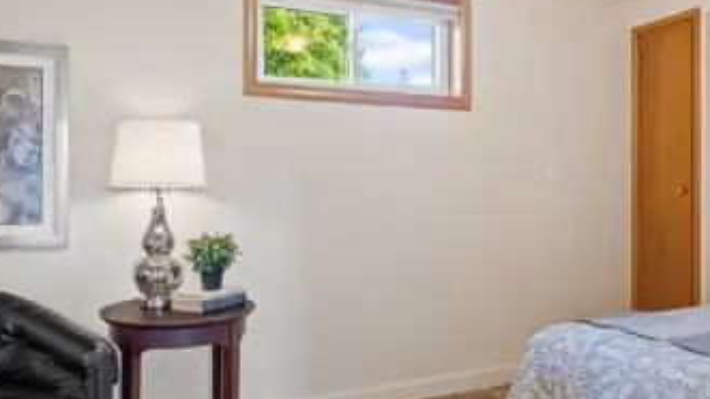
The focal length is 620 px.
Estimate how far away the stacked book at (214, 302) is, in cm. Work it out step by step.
Endpoints: (170, 303), (247, 299)
Physical size ≈ 30.1 cm
Size in pixels = sqrt((247 - 170)^2 + (303 - 299)^2) = 77 px
Distance from the camera = focal length * physical size / size in pixels = 620 * 30.1 / 77 = 242.4 cm
